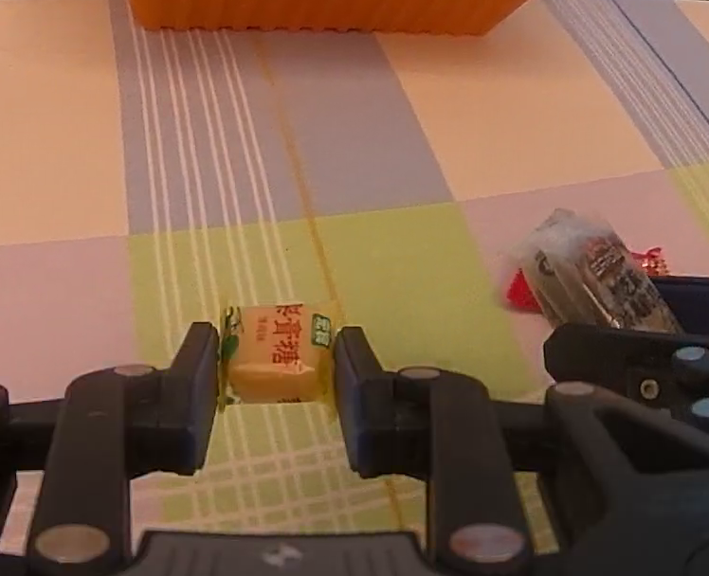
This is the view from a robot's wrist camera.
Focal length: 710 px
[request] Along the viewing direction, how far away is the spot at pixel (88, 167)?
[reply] 28.2 centimeters.
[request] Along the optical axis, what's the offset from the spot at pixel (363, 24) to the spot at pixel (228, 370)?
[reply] -22.3 centimeters.
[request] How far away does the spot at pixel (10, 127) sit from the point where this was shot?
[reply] 28.2 centimeters.
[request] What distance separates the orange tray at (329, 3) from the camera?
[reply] 34.4 centimeters.
